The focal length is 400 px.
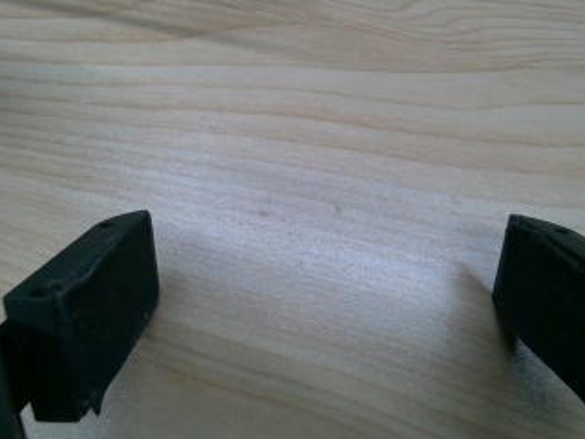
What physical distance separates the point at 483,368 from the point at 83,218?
10.9cm

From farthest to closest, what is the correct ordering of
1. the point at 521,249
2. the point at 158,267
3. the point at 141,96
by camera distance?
the point at 141,96
the point at 158,267
the point at 521,249

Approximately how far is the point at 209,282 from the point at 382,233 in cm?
4.7

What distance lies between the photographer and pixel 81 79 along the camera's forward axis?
5.18 inches

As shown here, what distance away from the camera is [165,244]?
0.346ft

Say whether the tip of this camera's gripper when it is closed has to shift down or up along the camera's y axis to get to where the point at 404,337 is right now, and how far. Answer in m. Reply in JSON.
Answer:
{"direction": "down", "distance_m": 0.022}

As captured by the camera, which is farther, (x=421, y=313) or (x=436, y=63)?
(x=436, y=63)

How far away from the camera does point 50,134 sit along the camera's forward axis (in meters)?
0.12

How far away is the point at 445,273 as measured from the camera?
0.335ft

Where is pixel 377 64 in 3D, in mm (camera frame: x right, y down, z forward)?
(29, -53, 135)

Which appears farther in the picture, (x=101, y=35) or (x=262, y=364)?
(x=101, y=35)

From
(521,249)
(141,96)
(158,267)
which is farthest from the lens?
(141,96)

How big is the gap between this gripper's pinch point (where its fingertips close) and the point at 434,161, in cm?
4.1

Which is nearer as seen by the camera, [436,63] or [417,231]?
[417,231]

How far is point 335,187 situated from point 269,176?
0.02 meters

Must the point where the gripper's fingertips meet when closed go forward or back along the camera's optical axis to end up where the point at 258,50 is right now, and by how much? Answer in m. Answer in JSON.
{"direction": "forward", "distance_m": 0.025}

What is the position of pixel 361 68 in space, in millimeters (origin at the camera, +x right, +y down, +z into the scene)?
(23, -51, 134)

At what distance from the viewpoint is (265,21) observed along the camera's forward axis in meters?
0.14

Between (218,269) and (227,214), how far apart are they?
0.02 meters

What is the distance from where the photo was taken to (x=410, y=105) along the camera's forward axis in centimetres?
12.7

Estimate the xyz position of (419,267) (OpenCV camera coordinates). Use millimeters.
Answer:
(33, 13, 103)

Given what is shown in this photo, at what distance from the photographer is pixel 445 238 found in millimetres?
106

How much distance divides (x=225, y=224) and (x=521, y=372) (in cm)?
8.1

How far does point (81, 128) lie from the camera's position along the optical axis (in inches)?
4.83

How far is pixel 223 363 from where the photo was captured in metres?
0.09

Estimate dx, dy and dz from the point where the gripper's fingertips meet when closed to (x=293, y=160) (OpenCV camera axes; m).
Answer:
(-0.008, -0.024, 0.005)

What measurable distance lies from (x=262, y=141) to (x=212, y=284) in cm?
4.6
